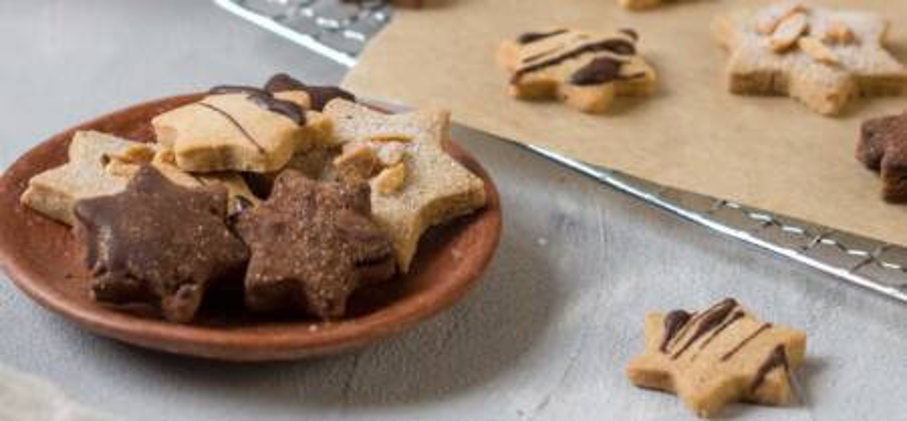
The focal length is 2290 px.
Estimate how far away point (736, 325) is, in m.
0.711
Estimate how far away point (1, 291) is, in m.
0.741
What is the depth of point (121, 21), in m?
0.919
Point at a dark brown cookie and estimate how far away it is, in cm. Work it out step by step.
Location: (158, 244)
Endpoints: (75, 232), (246, 254)
Apparent span = √((246 − 75)² + (254 − 232)²) = 172 px
Real span ≈ 5.2 cm
Distance from the camera = focal length × real span ÷ apparent span = 2290 × 5.2 ÷ 172 = 69.2 cm
